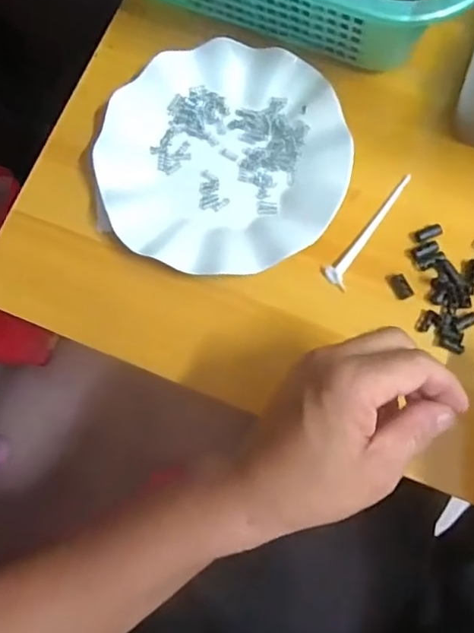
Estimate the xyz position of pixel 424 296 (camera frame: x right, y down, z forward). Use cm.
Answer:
(13.5, -1.4, 40.2)

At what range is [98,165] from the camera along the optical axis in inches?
16.32

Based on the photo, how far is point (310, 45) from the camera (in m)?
0.430

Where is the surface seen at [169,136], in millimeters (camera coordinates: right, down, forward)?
(-53, -139, 432)

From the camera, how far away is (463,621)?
44.1cm

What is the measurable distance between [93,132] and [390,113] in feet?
0.783

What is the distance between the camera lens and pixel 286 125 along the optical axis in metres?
0.427

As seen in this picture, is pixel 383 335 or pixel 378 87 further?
pixel 378 87

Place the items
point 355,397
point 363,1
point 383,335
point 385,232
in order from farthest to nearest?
point 385,232 → point 363,1 → point 383,335 → point 355,397

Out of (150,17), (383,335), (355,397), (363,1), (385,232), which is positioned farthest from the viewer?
(150,17)

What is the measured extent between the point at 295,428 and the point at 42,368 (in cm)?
68.8

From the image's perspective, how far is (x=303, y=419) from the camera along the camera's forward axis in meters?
0.275

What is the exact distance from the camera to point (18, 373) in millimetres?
894

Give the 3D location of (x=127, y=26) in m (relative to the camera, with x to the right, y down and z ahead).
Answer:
(-0.092, -0.244, 0.467)

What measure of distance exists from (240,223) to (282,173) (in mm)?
50

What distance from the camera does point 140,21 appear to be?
470 mm

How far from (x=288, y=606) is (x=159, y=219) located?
0.302 metres

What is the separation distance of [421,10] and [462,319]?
0.203m

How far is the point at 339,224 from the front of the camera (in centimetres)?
41.6

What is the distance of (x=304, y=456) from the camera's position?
26.8cm

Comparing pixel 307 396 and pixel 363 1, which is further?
pixel 363 1

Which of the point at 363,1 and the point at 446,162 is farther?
the point at 446,162

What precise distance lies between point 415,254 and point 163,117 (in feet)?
0.714
